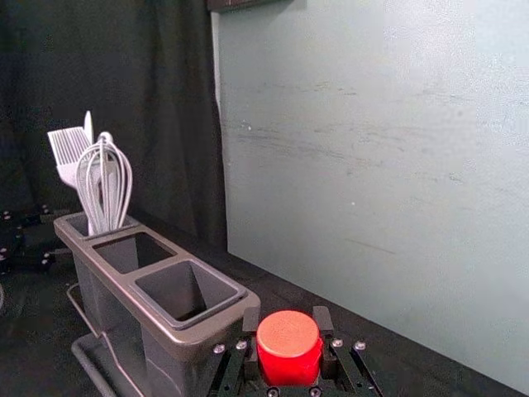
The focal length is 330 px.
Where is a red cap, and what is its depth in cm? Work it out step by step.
Pixel: (289, 341)
Edge pixels: (258, 347), (321, 347)
Size in pixels = 321 - 258 = 63 px
Physical size ≈ 2.6 cm
Depth = focal length * physical size / size in pixels = 330 * 2.6 / 63 = 13.6 cm
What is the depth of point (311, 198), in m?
0.82
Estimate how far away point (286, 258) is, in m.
0.92
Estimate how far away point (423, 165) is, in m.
0.62
